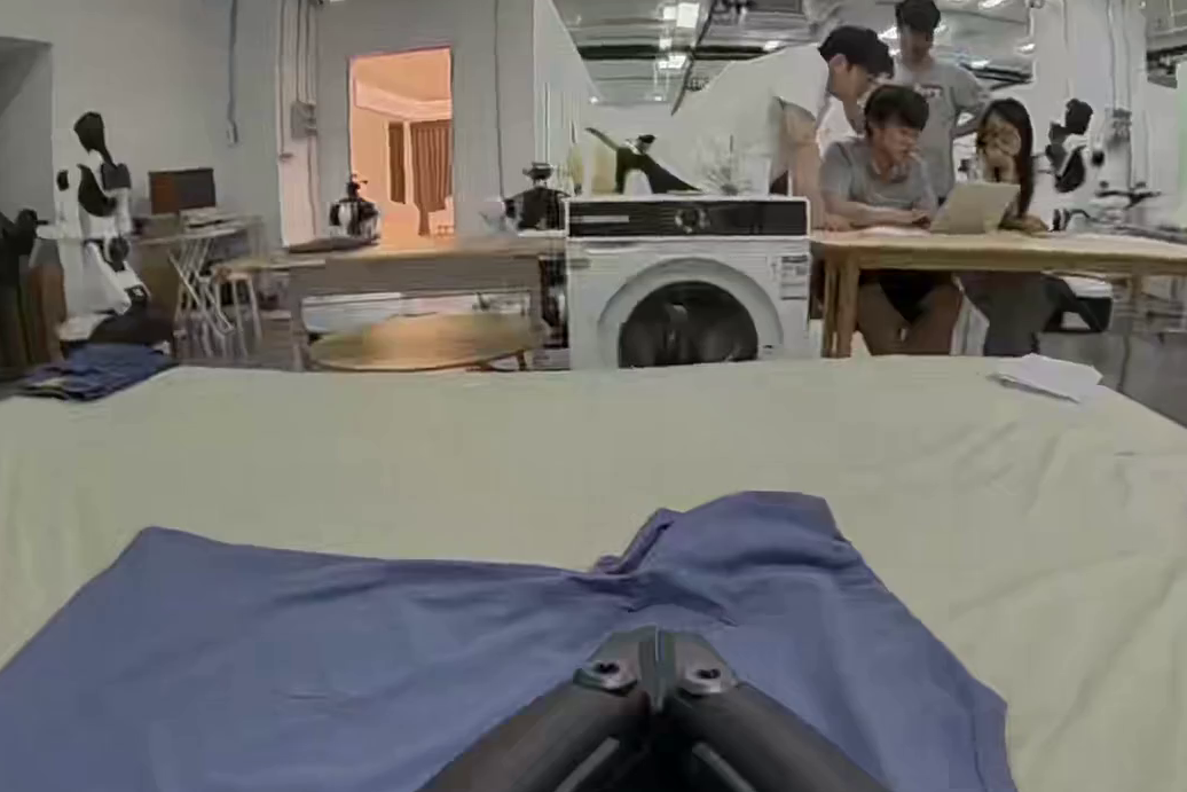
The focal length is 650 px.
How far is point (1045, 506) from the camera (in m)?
0.555
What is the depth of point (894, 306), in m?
2.229
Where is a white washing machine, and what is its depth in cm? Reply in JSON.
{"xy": [667, 277], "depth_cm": 152.7}
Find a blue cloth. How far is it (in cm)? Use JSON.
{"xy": [215, 694], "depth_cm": 31.3}
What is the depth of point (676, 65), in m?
8.270
